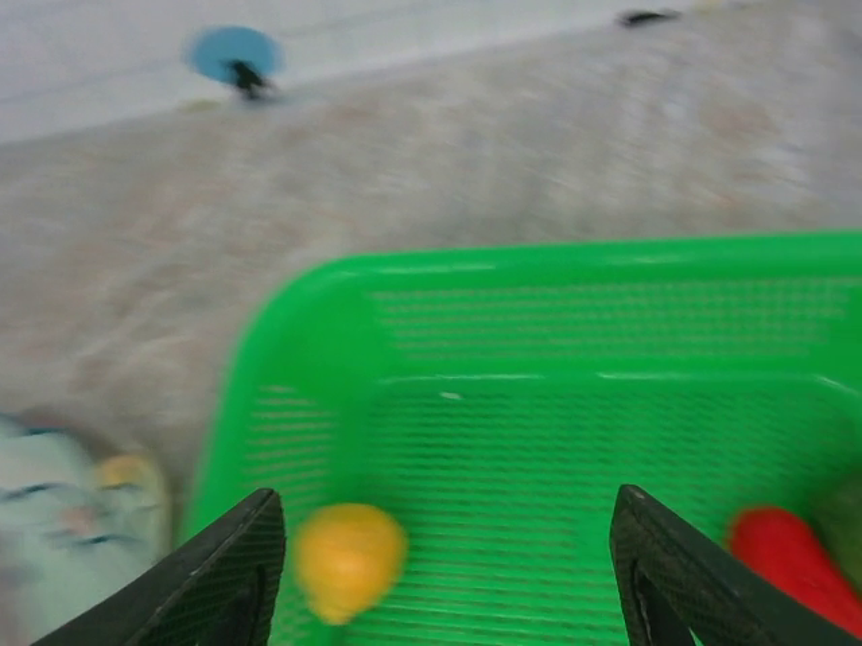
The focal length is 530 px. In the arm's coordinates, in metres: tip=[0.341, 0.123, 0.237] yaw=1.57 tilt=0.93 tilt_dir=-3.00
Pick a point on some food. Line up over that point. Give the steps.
Food: at (348, 557)
Spot straight below the gripper: (524, 564)
Error right in the picture ≈ -0.084 m
Error up in the picture ≈ 0.001 m
Picture right, in the arm's axes = (cos(yaw), sin(yaw)) = (cos(1.57), sin(1.57)) = (0.001, 1.000)
Picture up, in the arm's axes = (-sin(yaw), cos(yaw)) = (-1.000, 0.001)
Move = error right × picture right + error up × picture up = -0.084 × (0.001, 1.000) + 0.001 × (-1.000, 0.001) = (-0.001, -0.084) m
New position = tip + move = (0.341, 0.123) + (-0.001, -0.084) = (0.340, 0.039) m
Length of the move = √((-0.001)² + (-0.084)²) = 0.084 m
Lined up before the move (within 0.02 m)? 0.084 ≥ 0.02, so no
